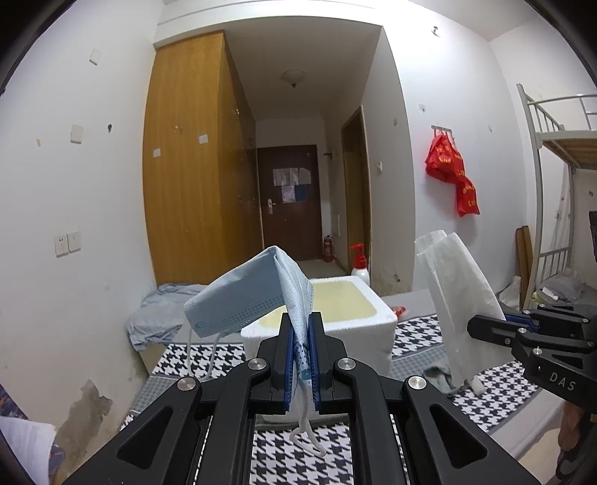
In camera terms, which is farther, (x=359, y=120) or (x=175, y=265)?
(x=359, y=120)

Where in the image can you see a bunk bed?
[560,157]

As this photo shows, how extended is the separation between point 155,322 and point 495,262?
2.634 m

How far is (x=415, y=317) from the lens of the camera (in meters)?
0.522

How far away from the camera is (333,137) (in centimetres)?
310.5

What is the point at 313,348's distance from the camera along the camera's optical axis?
0.090 metres

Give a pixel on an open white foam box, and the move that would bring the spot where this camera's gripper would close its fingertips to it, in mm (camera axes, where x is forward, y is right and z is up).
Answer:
(336, 313), offset (265, 64, -61)

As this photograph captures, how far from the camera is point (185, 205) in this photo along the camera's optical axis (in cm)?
134.5

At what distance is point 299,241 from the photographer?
13.228 ft

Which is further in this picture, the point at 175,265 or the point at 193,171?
the point at 175,265

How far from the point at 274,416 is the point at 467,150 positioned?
1988mm

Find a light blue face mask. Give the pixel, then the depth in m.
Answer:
(246, 299), 0.139 m

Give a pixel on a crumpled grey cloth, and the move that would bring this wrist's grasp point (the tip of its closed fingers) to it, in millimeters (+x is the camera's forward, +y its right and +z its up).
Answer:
(438, 375), offset (176, 239, -164)

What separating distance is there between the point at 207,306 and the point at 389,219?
73.59 inches

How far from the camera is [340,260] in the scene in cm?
351.0

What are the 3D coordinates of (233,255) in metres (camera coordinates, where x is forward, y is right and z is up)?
(1.662, -0.496, 0.030)

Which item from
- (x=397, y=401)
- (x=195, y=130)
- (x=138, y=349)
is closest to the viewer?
(x=397, y=401)

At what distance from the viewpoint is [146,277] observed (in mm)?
1331

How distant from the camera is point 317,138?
11.930ft

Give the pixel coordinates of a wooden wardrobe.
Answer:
(194, 187)

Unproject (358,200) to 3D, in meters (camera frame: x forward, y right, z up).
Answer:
(2.808, 0.745, 0.763)

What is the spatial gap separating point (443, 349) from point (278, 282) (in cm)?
42.6
